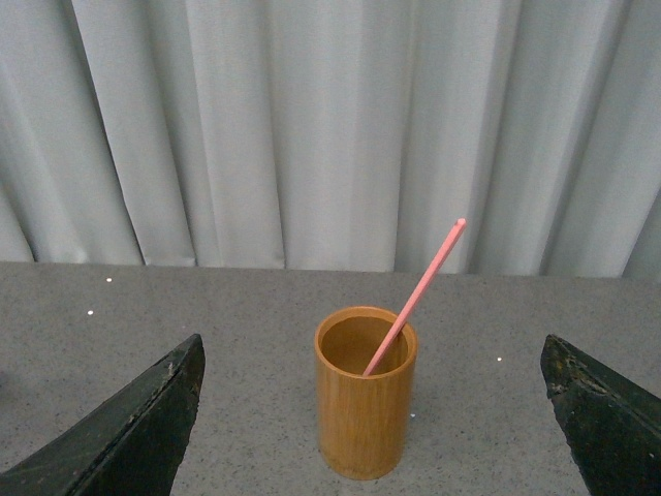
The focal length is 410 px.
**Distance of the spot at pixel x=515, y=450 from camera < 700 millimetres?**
yes

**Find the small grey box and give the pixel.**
I don't see a small grey box.

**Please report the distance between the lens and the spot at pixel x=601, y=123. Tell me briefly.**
Relative to the camera, the spot at pixel x=601, y=123 sits at a depth of 549 millimetres.

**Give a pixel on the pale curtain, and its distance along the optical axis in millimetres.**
x=311, y=124, 530 millimetres

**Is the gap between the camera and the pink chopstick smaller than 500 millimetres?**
yes

